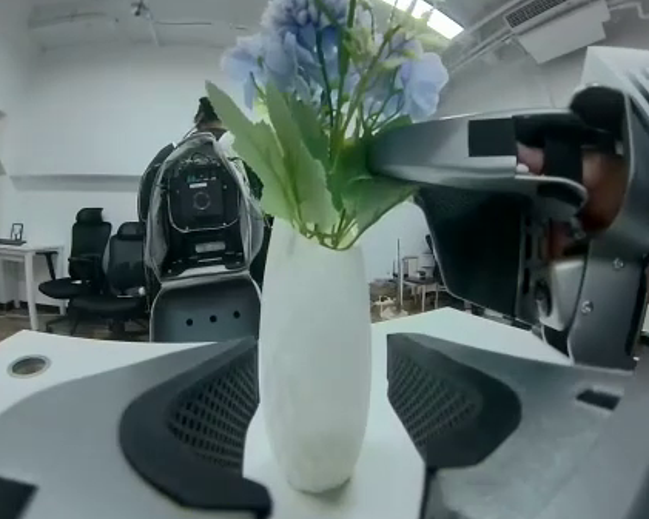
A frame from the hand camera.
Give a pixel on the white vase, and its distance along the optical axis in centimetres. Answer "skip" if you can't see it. (313, 361), 13.4 cm
